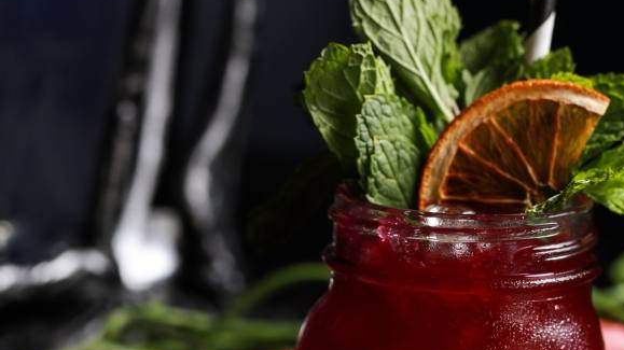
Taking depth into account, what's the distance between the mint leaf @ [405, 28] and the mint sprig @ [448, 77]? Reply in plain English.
Estimated: 20 mm.
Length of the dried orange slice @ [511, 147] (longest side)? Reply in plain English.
My estimate is 54 mm.
